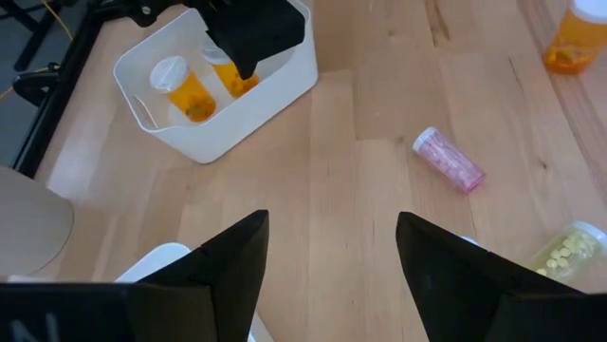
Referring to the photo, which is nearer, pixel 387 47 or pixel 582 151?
pixel 582 151

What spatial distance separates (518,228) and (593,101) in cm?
14.5

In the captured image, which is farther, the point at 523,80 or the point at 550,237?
the point at 523,80

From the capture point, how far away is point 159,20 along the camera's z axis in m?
0.506

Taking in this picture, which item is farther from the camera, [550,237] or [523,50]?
[523,50]

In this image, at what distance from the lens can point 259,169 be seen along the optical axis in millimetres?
330

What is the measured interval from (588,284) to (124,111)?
1.735 feet

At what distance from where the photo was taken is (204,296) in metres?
0.056

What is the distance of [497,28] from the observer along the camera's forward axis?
0.336 meters

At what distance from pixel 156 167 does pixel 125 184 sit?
0.044 metres

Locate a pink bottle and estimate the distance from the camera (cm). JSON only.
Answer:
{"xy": [449, 162], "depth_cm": 26.4}

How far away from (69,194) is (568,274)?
1.690 feet

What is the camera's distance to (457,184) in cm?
26.2

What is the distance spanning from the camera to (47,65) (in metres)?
0.490

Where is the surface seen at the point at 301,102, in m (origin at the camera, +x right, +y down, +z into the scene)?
(-0.006, -0.083, 0.356)

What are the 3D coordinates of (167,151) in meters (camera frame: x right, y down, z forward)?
(-0.170, -0.028, 0.373)

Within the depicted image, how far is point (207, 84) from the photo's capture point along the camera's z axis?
1.325 ft

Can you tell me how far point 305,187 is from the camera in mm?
307
